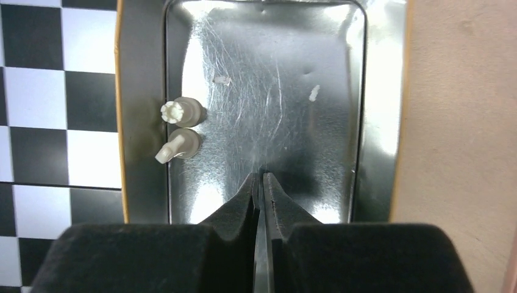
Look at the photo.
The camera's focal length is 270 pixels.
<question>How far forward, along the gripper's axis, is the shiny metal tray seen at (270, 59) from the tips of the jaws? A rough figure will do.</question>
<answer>roughly 5 centimeters</answer>
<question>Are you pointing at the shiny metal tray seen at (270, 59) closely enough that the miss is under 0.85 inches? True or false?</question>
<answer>false</answer>
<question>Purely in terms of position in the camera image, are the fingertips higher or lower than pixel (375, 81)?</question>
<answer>lower</answer>
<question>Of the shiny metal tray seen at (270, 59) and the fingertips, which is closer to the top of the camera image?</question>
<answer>the shiny metal tray seen at (270, 59)</answer>
